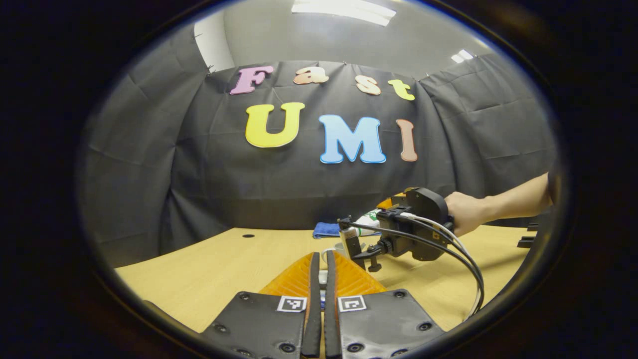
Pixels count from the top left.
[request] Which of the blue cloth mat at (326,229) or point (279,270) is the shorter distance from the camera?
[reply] point (279,270)
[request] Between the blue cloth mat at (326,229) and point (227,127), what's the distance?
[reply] approx. 0.834 m
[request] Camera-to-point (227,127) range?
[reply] approx. 0.757 m
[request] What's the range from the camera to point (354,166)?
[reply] approx. 0.811 m
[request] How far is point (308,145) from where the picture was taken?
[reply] approx. 0.803 m
